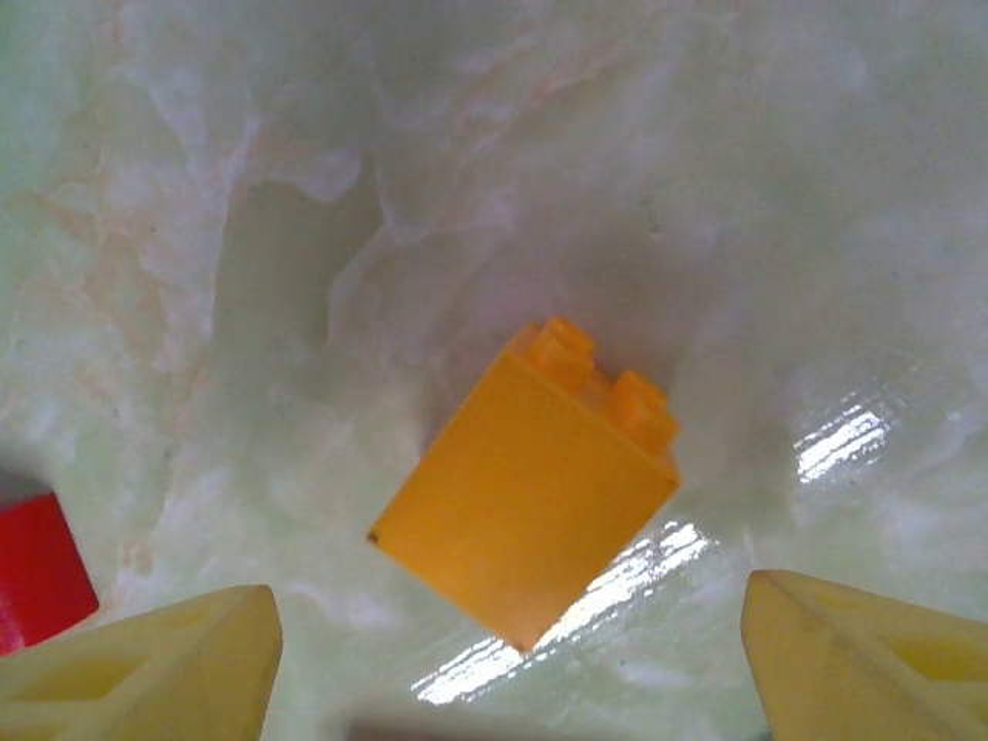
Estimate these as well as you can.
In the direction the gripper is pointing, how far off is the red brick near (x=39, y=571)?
About 4 centimeters.
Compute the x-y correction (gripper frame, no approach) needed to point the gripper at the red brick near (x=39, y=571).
11 centimeters left, 3 centimeters down.
